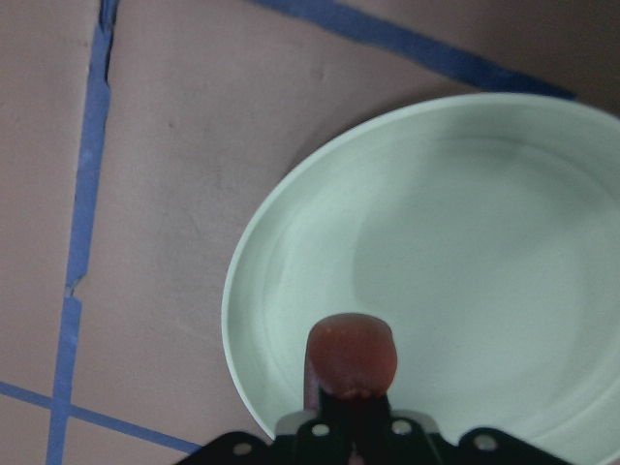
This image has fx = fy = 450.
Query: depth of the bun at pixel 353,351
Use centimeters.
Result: 15
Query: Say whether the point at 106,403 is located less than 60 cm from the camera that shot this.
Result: yes
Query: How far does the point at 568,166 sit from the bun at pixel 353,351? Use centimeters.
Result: 11
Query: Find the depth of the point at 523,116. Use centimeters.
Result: 16
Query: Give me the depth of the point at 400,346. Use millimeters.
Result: 225
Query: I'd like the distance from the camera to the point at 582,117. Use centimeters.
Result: 16
